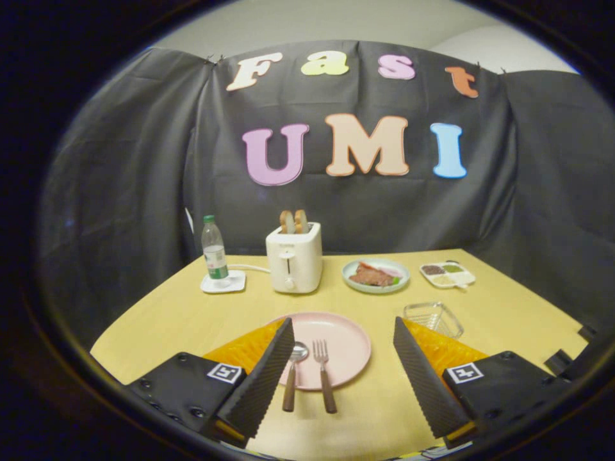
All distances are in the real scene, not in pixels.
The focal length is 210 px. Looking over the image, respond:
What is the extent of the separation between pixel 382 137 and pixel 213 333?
0.966 m

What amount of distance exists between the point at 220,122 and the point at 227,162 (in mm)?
272

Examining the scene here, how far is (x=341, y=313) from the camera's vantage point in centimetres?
44.2

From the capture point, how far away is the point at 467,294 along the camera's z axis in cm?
41.8

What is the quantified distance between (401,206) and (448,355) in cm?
84.3

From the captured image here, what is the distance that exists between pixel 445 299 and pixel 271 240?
0.476 m

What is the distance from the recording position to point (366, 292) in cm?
52.5

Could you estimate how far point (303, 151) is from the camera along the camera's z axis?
0.839 metres

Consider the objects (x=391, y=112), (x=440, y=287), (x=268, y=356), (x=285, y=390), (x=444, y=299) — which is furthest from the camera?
(x=391, y=112)

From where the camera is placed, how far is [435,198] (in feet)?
2.576

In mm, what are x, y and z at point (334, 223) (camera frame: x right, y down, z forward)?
(114, -36, 883)

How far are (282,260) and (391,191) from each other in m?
0.581

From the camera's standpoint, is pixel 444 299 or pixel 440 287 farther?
pixel 440 287

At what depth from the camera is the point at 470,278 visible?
474mm

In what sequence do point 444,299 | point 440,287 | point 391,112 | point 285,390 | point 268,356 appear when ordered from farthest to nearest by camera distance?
point 391,112 → point 440,287 → point 444,299 → point 285,390 → point 268,356

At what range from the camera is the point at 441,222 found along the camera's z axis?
0.790 meters

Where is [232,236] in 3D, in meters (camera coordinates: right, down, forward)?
(-0.362, 0.030, 0.966)

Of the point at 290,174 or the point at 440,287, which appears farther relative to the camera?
the point at 290,174

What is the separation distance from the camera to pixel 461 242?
78.4 cm

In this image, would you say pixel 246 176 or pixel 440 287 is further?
pixel 246 176

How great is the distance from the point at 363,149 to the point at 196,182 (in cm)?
81.5

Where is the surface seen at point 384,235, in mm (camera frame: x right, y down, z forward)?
(327, 22, 860)

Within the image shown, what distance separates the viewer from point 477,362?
0.049 metres
